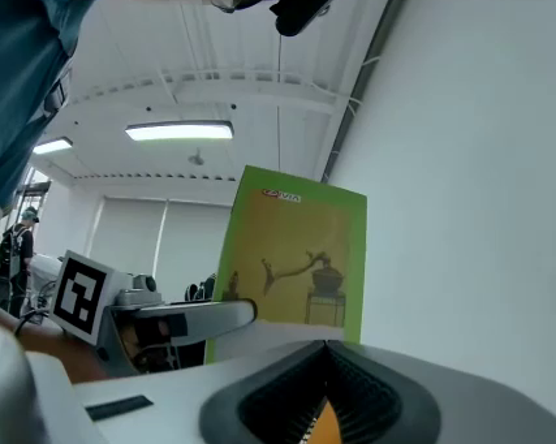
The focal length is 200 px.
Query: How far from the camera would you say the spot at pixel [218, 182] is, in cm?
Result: The depth is 309.5 centimetres.
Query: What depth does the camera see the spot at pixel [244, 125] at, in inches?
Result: Somewhere near 75.9 inches.
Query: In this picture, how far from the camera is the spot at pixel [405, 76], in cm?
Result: About 61.4 centimetres from the camera.
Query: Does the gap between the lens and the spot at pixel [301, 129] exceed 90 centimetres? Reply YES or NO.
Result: YES.
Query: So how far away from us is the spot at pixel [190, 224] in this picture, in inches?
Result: The spot at pixel [190, 224] sits about 122.5 inches away.
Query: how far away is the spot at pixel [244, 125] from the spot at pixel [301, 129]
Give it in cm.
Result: I'd say 56.3 centimetres.
